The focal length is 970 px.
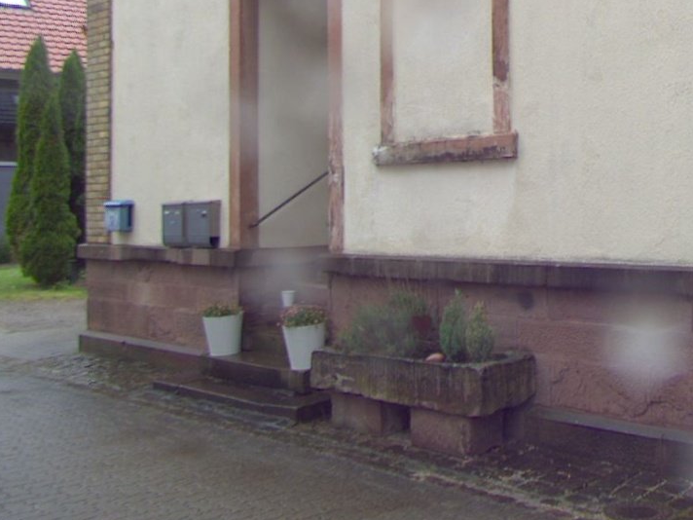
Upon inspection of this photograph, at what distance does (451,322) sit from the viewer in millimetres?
6429

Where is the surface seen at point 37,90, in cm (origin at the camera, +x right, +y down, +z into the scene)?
(-549, -301, 1869)

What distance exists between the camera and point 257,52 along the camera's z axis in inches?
357

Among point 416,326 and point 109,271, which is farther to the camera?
point 109,271

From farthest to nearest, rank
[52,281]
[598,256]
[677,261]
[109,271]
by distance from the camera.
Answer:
[52,281], [109,271], [598,256], [677,261]

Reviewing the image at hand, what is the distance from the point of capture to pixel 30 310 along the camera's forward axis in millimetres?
15805

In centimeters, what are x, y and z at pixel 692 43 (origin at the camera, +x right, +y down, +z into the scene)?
(201, -121, 533)

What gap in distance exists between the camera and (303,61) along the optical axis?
31.1 feet

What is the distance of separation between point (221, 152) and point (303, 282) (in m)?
1.40

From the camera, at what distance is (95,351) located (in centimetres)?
1095

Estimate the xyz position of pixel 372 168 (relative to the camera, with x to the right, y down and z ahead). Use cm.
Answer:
(21, -69, 764)

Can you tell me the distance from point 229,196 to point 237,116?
713mm

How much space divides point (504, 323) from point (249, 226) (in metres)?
3.28

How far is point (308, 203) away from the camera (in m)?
9.54

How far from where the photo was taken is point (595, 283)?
5824 mm

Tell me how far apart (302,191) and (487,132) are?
10.7 feet

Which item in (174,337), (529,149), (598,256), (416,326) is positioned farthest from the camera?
(174,337)

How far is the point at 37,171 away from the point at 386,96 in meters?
12.3

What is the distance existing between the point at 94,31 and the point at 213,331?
410 centimetres

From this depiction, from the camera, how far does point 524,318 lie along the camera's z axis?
20.9ft

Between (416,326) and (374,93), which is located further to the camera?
(374,93)

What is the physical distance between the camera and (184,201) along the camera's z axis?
9.65 metres

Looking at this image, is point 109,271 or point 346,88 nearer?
point 346,88
